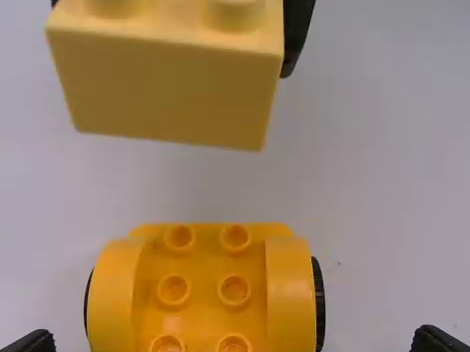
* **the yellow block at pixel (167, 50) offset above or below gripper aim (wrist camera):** 69 millimeters up
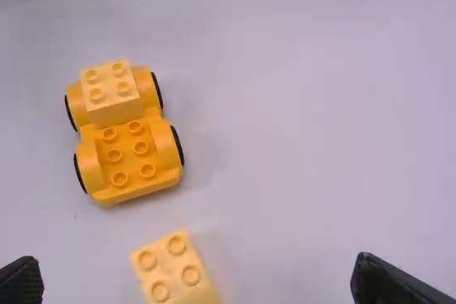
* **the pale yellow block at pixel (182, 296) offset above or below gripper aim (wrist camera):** 52 millimeters down
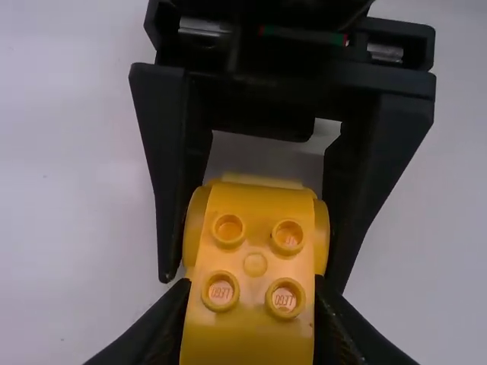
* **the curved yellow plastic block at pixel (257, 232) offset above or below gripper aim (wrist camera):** 23 millimeters up
